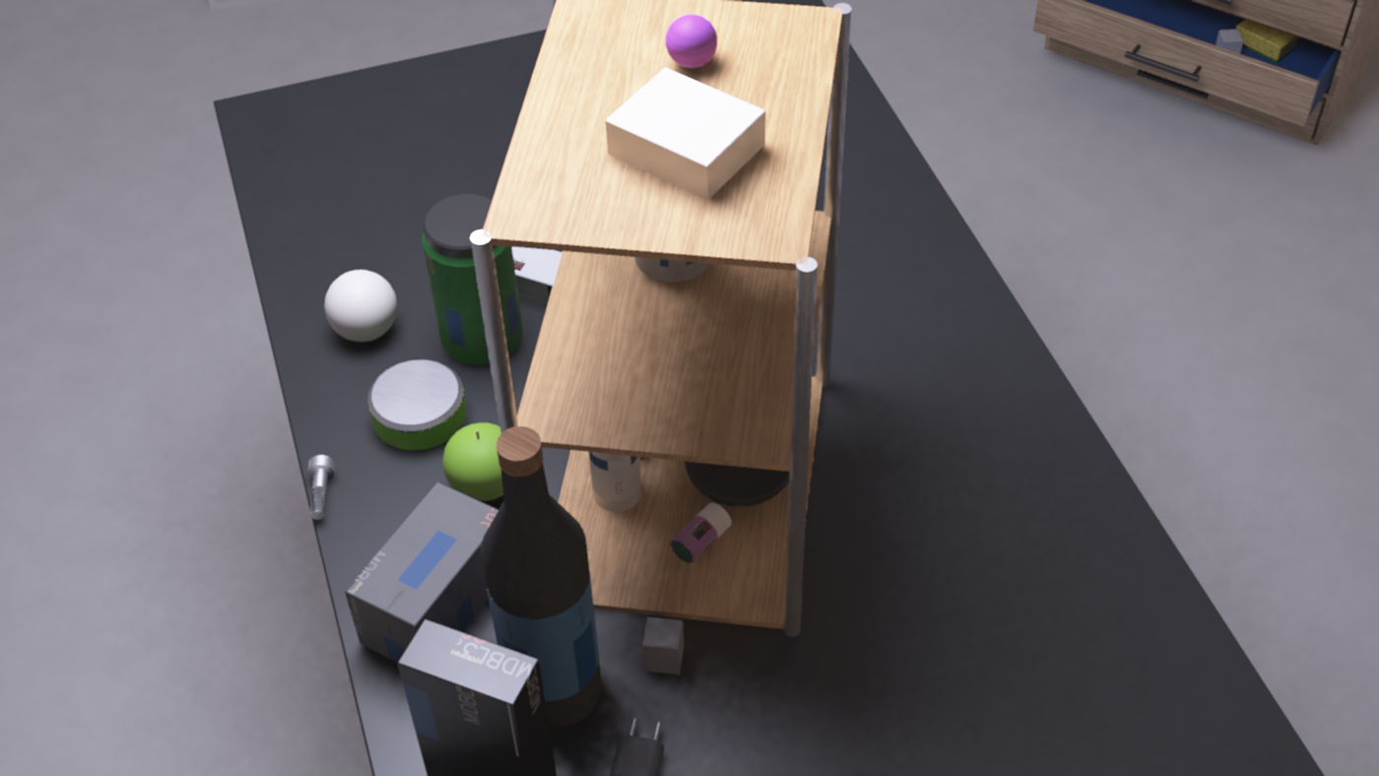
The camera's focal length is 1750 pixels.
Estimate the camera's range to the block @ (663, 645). About 1.37 m.
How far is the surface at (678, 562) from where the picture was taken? About 1.46 m.
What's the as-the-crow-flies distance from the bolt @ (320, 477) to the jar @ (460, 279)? About 0.21 m.
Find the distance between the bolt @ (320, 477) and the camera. About 1.52 m.
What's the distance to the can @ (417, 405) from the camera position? About 1.55 m.
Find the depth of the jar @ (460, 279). About 1.54 m.
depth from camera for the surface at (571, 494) About 1.51 m.
